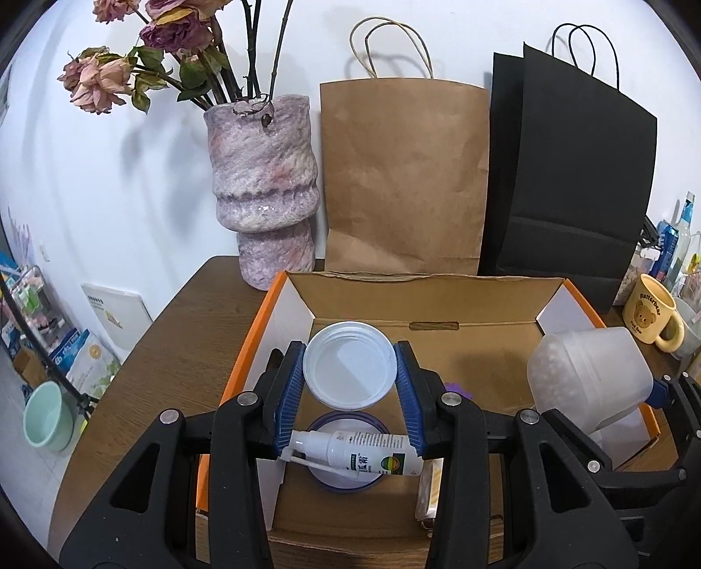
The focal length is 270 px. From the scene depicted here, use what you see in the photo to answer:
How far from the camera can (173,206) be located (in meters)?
0.415

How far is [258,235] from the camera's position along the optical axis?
0.302 metres

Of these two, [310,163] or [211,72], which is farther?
[310,163]

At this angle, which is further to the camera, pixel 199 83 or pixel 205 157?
pixel 205 157

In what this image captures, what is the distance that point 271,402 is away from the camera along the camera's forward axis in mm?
73

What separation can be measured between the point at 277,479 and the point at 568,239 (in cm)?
37.9

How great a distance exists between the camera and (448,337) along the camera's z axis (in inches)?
10.75

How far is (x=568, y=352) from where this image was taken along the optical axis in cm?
10.6

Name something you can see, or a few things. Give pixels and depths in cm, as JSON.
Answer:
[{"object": "white spray bottle", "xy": [351, 453], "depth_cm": 14.0}, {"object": "wooden table", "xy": [175, 332], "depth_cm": 27.9}, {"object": "open orange-edged cardboard box", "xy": [431, 297], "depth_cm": 26.9}, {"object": "brown paper bag", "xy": [405, 175], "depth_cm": 28.7}, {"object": "purple-rimmed lid", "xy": [345, 484], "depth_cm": 14.1}, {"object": "black paper bag", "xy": [570, 175], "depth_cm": 20.7}]

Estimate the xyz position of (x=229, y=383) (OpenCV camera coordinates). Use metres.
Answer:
(-0.075, 0.067, 0.149)

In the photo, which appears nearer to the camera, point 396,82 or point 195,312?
point 396,82

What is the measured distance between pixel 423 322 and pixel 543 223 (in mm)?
182

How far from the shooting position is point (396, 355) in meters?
0.112

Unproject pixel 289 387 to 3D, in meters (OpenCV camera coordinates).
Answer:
(-0.020, 0.036, 0.083)

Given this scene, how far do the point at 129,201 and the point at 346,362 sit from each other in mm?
591

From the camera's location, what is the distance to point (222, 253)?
0.456 meters

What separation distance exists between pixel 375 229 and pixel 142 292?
64.1cm

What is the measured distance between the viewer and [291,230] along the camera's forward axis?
0.315m
